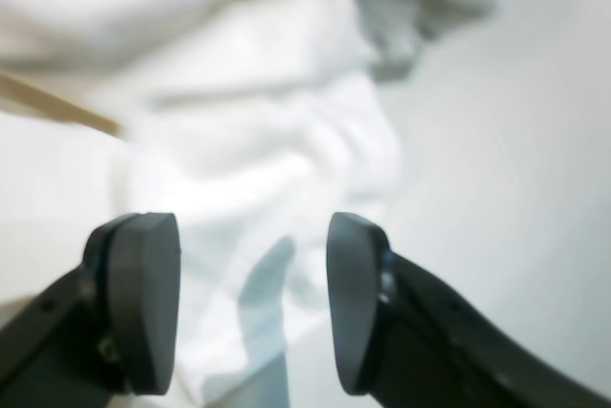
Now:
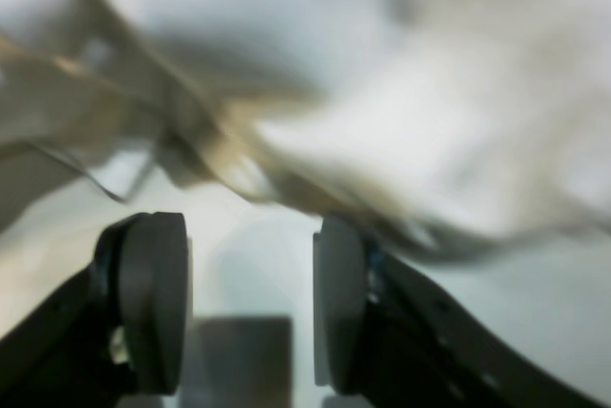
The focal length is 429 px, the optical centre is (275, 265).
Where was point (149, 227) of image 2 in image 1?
on the gripper
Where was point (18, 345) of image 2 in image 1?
on the gripper
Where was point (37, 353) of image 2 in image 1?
on the gripper
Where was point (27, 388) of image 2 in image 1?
on the gripper
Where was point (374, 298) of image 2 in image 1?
on the gripper
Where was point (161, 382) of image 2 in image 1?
on the gripper
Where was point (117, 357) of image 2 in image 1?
on the gripper
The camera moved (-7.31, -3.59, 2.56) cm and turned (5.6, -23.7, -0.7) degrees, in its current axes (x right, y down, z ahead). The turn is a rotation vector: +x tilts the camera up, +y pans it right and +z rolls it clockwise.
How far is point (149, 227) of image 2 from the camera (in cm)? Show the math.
Match in image 1: it moves with the camera, so can't triangulate
Estimated depth ~ 8.8 cm
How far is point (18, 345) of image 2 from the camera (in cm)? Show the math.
Match in image 1: it moves with the camera, so can't triangulate
Estimated depth ~ 6.8 cm
